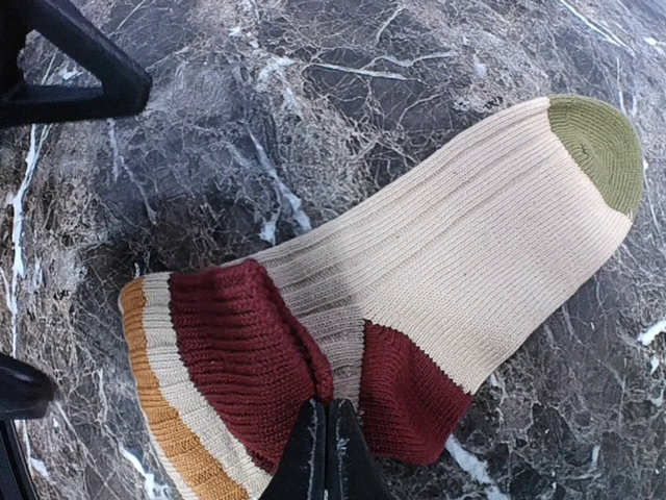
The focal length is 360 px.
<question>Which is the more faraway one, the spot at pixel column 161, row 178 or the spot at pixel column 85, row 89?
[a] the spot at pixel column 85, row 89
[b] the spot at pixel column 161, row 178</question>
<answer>[b] the spot at pixel column 161, row 178</answer>
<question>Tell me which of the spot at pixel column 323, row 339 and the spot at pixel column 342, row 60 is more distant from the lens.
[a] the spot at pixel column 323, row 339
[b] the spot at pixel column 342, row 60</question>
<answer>[b] the spot at pixel column 342, row 60</answer>
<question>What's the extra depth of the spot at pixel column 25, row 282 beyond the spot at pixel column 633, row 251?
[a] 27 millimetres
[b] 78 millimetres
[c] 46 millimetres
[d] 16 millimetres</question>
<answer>[a] 27 millimetres</answer>
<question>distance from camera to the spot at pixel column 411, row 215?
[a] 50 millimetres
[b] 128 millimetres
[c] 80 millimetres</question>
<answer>[b] 128 millimetres</answer>
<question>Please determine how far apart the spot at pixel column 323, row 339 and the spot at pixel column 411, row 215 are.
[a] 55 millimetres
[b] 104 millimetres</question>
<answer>[a] 55 millimetres</answer>
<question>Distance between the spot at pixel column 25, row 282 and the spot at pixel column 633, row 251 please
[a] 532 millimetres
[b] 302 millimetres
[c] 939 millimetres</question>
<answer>[b] 302 millimetres</answer>
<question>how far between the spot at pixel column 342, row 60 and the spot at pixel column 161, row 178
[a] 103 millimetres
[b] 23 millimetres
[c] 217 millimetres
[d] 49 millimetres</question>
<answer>[a] 103 millimetres</answer>
